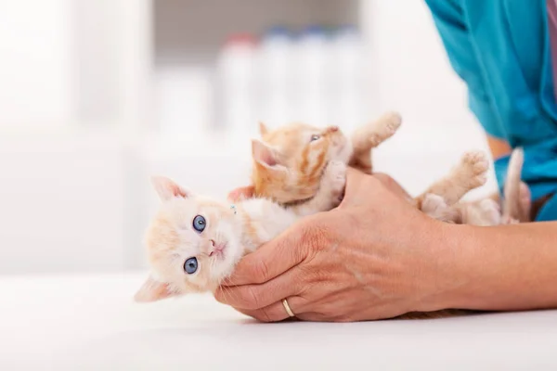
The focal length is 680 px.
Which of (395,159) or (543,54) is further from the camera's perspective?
(395,159)

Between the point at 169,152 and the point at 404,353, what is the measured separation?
1450 mm

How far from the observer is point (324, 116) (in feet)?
7.20

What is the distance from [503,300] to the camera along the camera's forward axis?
85 centimetres

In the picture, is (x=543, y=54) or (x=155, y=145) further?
(x=155, y=145)

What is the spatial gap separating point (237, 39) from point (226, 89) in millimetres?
168

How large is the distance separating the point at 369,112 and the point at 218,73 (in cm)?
57

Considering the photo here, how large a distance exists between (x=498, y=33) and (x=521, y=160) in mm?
204

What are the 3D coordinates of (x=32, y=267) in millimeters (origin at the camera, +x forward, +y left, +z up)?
(1900, 684, -229)

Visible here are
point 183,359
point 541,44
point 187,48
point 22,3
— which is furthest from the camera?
point 187,48

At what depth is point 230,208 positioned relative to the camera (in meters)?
0.87

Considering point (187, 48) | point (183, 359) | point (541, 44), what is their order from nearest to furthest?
point (183, 359), point (541, 44), point (187, 48)

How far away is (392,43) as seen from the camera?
210 centimetres

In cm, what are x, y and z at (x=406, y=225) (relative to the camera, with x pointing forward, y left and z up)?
(83, -16, -5)

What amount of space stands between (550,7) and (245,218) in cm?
59

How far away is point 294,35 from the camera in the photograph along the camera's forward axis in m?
2.22

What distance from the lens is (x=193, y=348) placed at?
70 centimetres

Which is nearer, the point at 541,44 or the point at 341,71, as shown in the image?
the point at 541,44

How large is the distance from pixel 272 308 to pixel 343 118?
1430 millimetres

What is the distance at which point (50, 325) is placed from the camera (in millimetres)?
856

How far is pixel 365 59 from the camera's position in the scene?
2176mm

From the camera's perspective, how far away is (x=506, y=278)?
83 centimetres

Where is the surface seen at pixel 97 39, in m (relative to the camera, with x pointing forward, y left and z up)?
(2.04, 0.54, 0.44)
